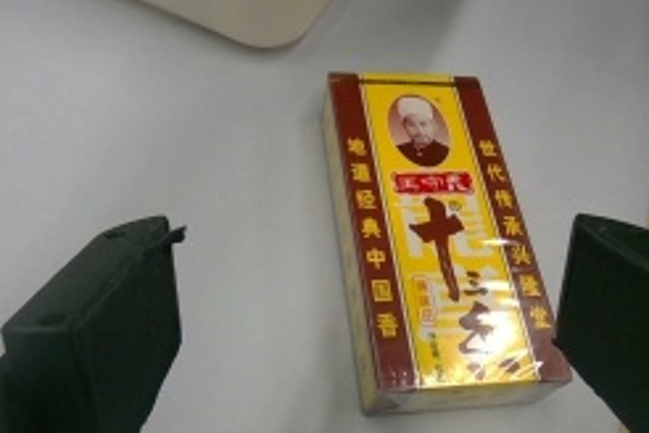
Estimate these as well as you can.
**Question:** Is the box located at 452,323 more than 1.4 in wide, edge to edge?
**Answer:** Yes

